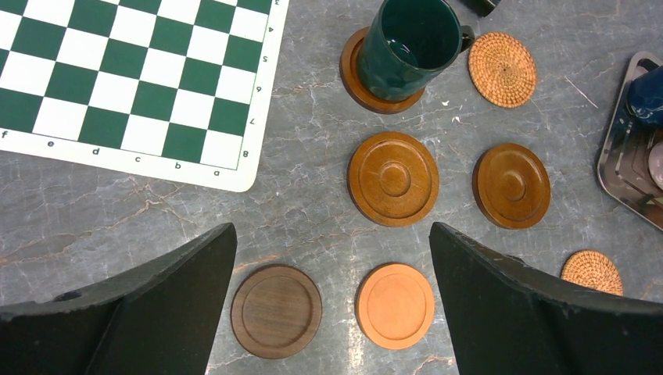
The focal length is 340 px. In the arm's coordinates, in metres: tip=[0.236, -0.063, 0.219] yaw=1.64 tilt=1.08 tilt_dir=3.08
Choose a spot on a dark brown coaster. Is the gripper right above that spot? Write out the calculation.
Dark brown coaster: at (277, 304)
Spot straight below the gripper: (286, 244)
Offset right in the image ≈ -0.008 m
Offset up in the image ≈ -0.059 m
Image right, in the arm's axes = (cos(yaw), sin(yaw)) = (cos(1.64), sin(1.64)) = (-0.069, 0.998)
Image up, in the arm's axes = (-sin(yaw), cos(yaw)) = (-0.998, -0.069)
Move = offset right × image right + offset up × image up = -0.008 × (-0.069, 0.998) + (-0.059) × (-0.998, -0.069) = (0.059, -0.004) m
New position = tip + move = (0.236, -0.063) + (0.059, -0.004) = (0.295, -0.067) m
Length of the move = √(0.059² + (-0.004)²) = 0.059 m
Lined up (within 0.02 m)? 0.059 ≥ 0.02, so no
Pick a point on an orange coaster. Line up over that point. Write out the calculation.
Orange coaster: at (394, 306)
Spot straight below the gripper: (286, 244)
Offset right in the image ≈ 0.118 m
Offset up in the image ≈ -0.066 m
Image right, in the arm's axes = (cos(yaw), sin(yaw)) = (cos(1.64), sin(1.64)) = (-0.069, 0.998)
Image up, in the arm's axes = (-sin(yaw), cos(yaw)) = (-0.998, -0.069)
Move = offset right × image right + offset up × image up = 0.118 × (-0.069, 0.998) + (-0.066) × (-0.998, -0.069) = (0.058, 0.122) m
New position = tip + move = (0.236, -0.063) + (0.058, 0.122) = (0.294, 0.059) m
Length of the move = √(0.058² + 0.122²) = 0.135 m
Lined up to begin with (within 0.02 m)? 0.135 ≥ 0.02, so no
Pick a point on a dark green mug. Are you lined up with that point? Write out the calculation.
Dark green mug: at (417, 38)
Spot straight below the gripper: (286, 244)
Offset right in the image ≈ 0.140 m
Offset up in the image ≈ 0.230 m
Image right, in the arm's axes = (cos(yaw), sin(yaw)) = (cos(1.64), sin(1.64)) = (-0.069, 0.998)
Image up, in the arm's axes = (-sin(yaw), cos(yaw)) = (-0.998, -0.069)
Move = offset right × image right + offset up × image up = 0.140 × (-0.069, 0.998) + 0.230 × (-0.998, -0.069) = (-0.239, 0.124) m
New position = tip + move = (0.236, -0.063) + (-0.239, 0.124) = (-0.003, 0.061) m
Length of the move = √((-0.239)² + 0.124²) = 0.269 m
Lined up (within 0.02 m)? 0.269 ≥ 0.02, so no
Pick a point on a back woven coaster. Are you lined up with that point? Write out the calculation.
Back woven coaster: at (503, 68)
Spot straight below the gripper: (286, 244)
Offset right in the image ≈ 0.284 m
Offset up in the image ≈ 0.233 m
Image right, in the arm's axes = (cos(yaw), sin(yaw)) = (cos(1.64), sin(1.64)) = (-0.069, 0.998)
Image up, in the arm's axes = (-sin(yaw), cos(yaw)) = (-0.998, -0.069)
Move = offset right × image right + offset up × image up = 0.284 × (-0.069, 0.998) + 0.233 × (-0.998, -0.069) = (-0.252, 0.267) m
New position = tip + move = (0.236, -0.063) + (-0.252, 0.267) = (-0.016, 0.204) m
Length of the move = √((-0.252)² + 0.267²) = 0.367 m
Lined up (within 0.02 m)? 0.367 ≥ 0.02, so no
